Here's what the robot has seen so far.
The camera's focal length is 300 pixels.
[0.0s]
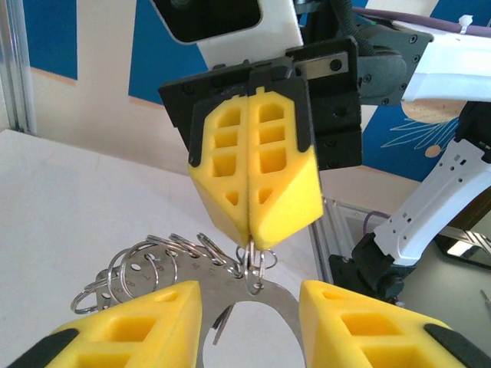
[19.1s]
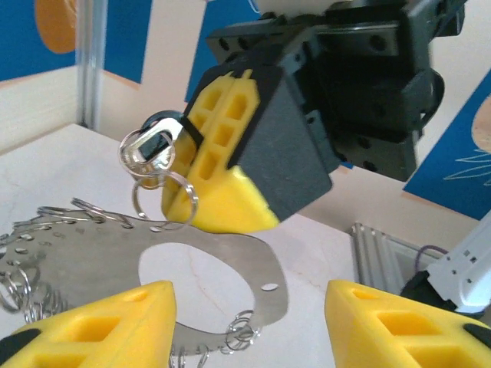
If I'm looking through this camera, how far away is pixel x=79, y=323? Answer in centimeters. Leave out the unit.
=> 6.9
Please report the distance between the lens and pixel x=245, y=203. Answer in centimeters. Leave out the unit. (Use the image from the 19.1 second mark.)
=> 10.5
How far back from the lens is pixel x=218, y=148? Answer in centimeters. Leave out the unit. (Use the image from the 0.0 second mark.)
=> 12.1
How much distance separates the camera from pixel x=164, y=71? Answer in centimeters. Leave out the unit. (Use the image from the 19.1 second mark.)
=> 67.4
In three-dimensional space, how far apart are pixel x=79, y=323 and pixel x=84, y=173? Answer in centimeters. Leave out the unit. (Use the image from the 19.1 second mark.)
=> 58.5
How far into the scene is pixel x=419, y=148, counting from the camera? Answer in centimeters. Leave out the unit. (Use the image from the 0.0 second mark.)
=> 72.3
